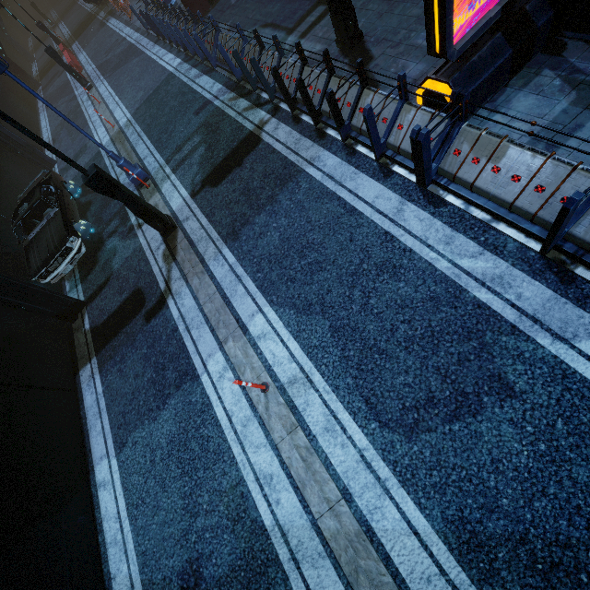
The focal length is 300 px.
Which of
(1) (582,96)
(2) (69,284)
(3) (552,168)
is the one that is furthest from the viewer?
(2) (69,284)

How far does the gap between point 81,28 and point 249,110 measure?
106 ft

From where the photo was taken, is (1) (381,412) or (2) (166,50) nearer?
(1) (381,412)

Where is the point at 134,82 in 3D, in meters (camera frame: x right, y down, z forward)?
(-8.55, -11.29, 15.68)

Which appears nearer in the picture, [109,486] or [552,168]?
[552,168]

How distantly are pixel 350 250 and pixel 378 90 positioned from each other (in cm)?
351

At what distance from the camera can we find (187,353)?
700cm

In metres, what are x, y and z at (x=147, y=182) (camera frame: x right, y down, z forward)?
(-5.50, -4.20, 10.96)

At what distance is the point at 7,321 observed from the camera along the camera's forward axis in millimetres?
8211

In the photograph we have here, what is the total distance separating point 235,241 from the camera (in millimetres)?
7684

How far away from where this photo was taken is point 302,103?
8.21 meters

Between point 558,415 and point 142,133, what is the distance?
16.0 metres

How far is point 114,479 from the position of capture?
21.7ft

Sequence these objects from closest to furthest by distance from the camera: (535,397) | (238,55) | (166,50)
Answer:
(535,397) → (238,55) → (166,50)

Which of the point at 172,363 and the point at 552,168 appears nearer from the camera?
the point at 552,168

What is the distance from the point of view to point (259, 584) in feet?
15.1

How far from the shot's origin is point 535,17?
16.9 feet

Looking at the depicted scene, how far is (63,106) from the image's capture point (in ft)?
66.9

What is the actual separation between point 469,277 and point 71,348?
10978 mm

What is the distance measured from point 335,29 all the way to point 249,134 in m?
3.62

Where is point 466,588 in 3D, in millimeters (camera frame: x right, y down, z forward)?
(2094, 3577, 3594)

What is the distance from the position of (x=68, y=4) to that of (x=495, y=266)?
58.8m

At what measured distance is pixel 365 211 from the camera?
623cm
